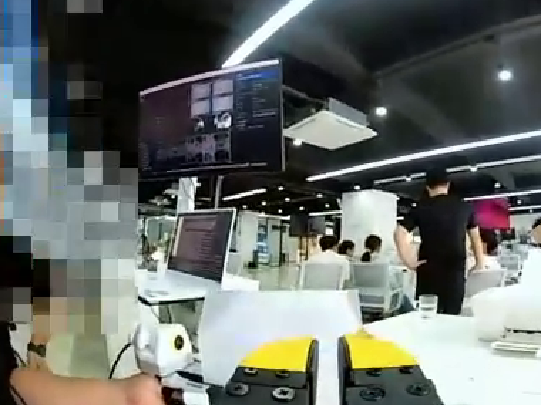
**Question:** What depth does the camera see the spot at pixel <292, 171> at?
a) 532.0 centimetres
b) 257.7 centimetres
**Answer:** a

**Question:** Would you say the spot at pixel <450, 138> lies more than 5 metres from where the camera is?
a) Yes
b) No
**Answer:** b

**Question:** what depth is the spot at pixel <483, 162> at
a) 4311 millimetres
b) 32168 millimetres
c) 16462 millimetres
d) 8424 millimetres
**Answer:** a

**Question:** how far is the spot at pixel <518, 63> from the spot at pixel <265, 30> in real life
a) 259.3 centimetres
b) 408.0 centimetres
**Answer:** a

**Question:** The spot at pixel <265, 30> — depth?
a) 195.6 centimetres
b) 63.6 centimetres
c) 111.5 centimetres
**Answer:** a

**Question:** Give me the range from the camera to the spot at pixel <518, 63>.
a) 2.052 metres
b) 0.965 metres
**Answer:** a

